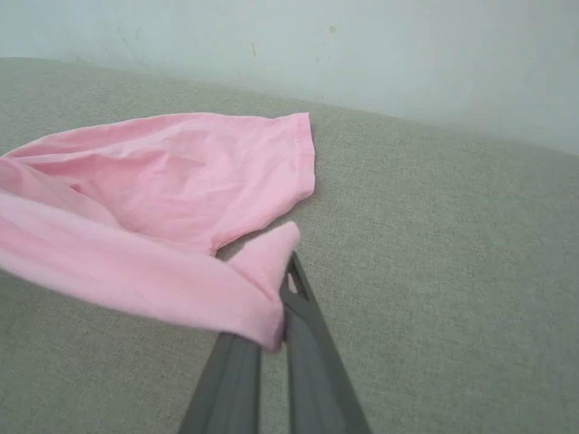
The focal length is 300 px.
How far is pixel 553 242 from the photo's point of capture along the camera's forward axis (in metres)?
0.28

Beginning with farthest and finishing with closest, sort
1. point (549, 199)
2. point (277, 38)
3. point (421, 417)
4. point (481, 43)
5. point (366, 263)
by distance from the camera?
point (277, 38) > point (481, 43) > point (549, 199) > point (366, 263) > point (421, 417)

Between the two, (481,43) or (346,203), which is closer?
(346,203)

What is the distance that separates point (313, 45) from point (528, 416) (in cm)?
48.1

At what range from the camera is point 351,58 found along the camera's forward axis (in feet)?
1.46

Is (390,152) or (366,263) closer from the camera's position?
(366,263)

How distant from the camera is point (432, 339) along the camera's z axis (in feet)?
0.74

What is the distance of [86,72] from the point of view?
17.34 inches

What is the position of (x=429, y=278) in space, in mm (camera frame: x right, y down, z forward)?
(115, 51, 251)

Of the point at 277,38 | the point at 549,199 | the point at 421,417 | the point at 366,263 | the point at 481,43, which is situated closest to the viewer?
the point at 421,417

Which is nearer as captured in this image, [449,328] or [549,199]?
[449,328]

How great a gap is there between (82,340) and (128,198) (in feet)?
0.42

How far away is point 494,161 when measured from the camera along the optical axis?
1.133ft

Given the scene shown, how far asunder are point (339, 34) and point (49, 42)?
2.079 feet

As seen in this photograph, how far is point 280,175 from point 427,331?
185 millimetres

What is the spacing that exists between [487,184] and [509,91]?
19.5 centimetres

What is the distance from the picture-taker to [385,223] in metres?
0.28

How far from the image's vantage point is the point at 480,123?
18.46 inches

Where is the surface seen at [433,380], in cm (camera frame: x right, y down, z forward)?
(10.1, 11.5, 21.1)

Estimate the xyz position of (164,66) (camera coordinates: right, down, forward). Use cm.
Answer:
(-24.4, -29.5, 56.2)

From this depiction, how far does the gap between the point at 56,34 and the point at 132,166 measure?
21.68 inches

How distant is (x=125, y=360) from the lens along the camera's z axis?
211mm

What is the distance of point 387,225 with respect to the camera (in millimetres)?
279
